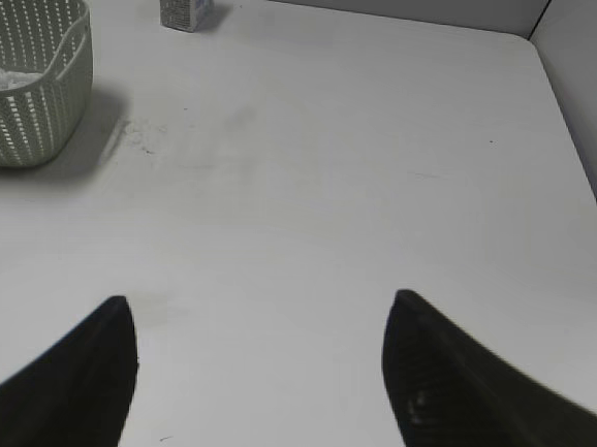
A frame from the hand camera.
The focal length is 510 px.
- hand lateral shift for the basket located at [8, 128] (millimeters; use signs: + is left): 182
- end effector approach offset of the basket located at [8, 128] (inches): 11
